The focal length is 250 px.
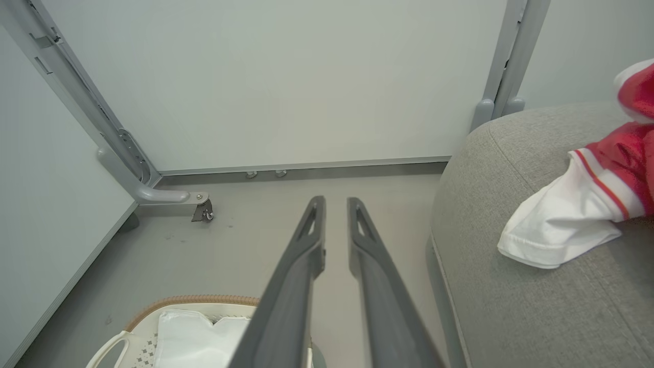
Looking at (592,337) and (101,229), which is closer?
(592,337)

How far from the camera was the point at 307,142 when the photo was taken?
0.698m

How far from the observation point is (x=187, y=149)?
74.2 centimetres

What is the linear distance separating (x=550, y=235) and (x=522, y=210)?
0.047 m

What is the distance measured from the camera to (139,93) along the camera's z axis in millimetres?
630

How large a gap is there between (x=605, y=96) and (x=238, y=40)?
33.19 inches

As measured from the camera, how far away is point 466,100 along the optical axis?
1.928 feet

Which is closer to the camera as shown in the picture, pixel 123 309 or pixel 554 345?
pixel 554 345

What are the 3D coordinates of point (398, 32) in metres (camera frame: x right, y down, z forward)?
(0.148, -0.305, 0.506)

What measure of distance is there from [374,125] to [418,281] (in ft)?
1.247

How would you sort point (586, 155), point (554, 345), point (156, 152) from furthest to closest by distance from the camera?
point (156, 152)
point (586, 155)
point (554, 345)

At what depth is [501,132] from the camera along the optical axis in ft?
1.058

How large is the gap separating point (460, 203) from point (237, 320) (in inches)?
15.17

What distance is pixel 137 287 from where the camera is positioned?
1.954 feet

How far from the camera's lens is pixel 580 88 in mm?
543

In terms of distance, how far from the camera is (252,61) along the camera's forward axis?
1.841ft

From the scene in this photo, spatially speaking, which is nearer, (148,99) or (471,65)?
(471,65)

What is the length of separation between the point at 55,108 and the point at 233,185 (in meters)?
0.457

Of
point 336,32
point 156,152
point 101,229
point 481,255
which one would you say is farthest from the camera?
point 156,152

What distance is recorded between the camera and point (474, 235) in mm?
298

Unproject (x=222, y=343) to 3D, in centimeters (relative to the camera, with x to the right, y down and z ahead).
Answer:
(-17.4, 27.0, 41.7)

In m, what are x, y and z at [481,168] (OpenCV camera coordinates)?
(0.197, -0.018, 0.317)

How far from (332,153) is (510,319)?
552mm
